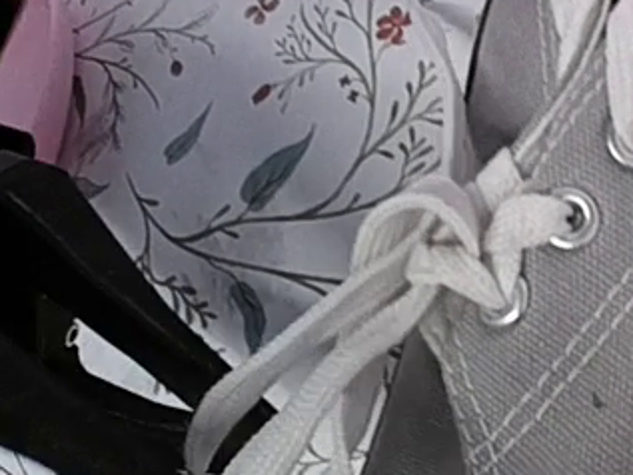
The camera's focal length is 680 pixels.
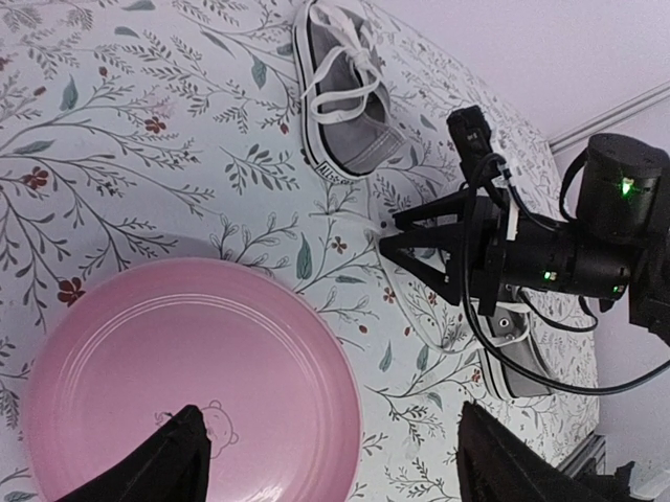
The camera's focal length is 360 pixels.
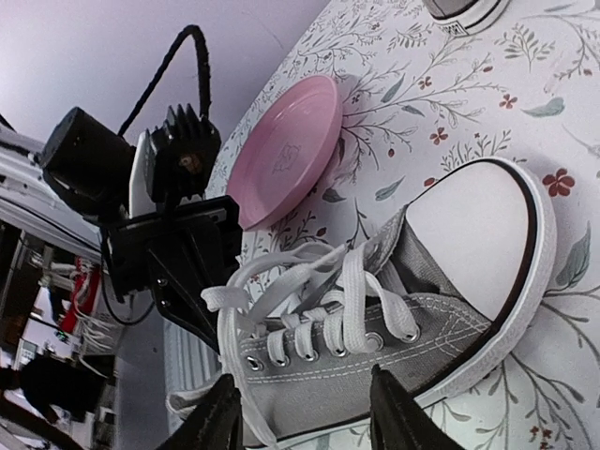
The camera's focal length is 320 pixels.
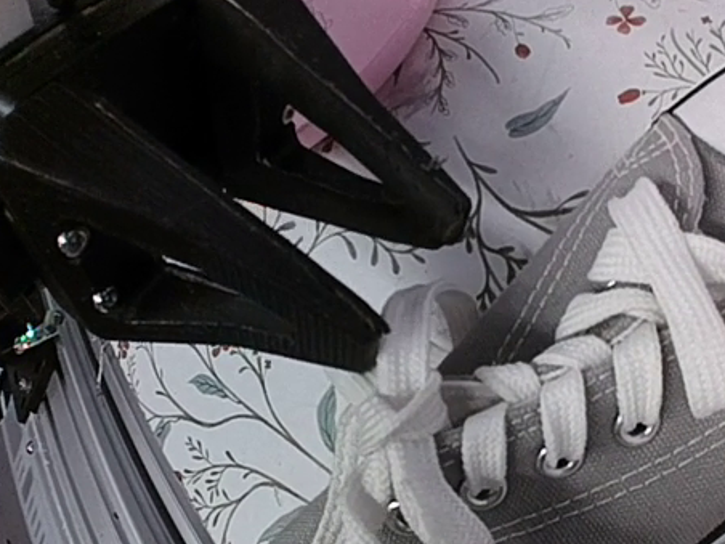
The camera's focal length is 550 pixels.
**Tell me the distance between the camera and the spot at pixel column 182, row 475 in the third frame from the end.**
I'd estimate 7.6 cm.

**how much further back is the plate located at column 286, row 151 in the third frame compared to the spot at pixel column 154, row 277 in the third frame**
18.5 cm, approximately.

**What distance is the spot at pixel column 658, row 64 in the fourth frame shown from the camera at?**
It's about 15.8 cm away.

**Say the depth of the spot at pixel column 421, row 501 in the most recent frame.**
Maybe 8.4 cm.

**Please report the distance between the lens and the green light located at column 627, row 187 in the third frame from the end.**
It's about 16.7 cm away.

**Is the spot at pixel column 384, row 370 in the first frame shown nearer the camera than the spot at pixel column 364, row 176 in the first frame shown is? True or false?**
true

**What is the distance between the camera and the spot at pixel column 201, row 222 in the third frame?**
It's roughly 20.2 cm from the lens.

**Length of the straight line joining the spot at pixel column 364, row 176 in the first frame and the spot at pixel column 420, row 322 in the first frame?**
About 8.4 cm, straight-line.

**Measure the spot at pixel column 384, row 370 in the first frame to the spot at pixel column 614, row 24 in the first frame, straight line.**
I'd say 7.1 cm.

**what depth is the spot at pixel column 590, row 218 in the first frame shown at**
Close to 9.5 cm.

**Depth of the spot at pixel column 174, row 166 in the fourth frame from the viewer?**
The camera is 8.9 cm from the spot at pixel column 174, row 166 in the fourth frame.

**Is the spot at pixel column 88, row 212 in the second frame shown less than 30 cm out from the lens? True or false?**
true

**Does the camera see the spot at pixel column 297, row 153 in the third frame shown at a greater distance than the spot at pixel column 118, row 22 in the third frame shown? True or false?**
false

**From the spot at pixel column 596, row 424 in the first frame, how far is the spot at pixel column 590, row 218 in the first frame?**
~3.0 cm

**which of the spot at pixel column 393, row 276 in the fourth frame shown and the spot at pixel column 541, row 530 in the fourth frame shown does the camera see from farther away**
Probably the spot at pixel column 393, row 276 in the fourth frame shown.

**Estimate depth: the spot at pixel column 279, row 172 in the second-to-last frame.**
It's about 35.7 cm away.

